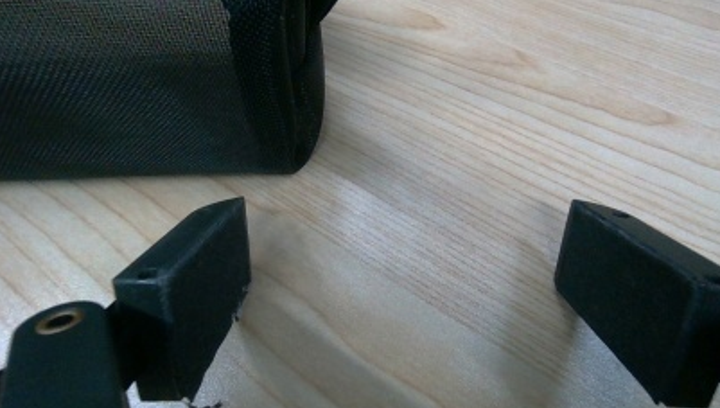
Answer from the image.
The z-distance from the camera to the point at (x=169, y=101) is eighty-six millimetres.
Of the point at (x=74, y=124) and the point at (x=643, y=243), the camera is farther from the point at (x=74, y=124).
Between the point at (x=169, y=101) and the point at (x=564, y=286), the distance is ninety-nine millimetres.
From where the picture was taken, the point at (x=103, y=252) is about one hundred four millimetres away.
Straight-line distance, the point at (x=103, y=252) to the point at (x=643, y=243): one hundred twenty-four millimetres.
